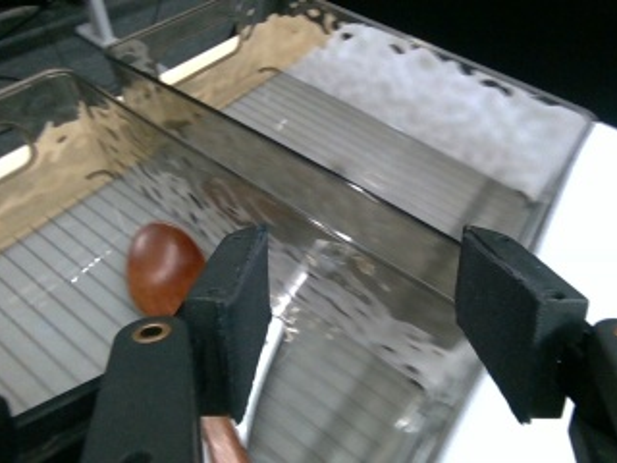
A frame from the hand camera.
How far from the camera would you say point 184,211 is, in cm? 25.9 cm.
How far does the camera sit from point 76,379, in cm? 20.7 cm.
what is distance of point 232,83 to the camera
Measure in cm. 34.8 cm.
